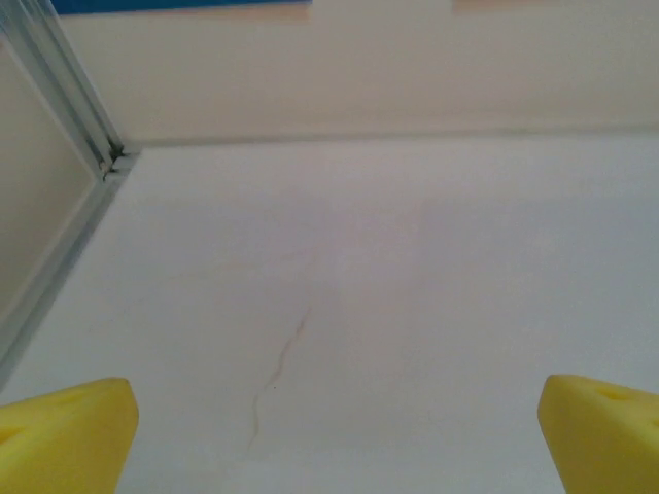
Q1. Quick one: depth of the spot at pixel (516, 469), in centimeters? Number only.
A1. 22.8

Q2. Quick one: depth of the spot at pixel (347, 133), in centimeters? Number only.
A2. 46.6

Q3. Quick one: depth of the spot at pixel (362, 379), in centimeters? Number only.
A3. 27.0

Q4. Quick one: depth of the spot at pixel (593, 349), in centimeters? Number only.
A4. 27.0

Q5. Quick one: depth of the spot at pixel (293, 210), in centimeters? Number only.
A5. 38.7

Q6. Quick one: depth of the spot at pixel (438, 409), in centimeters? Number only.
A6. 25.3

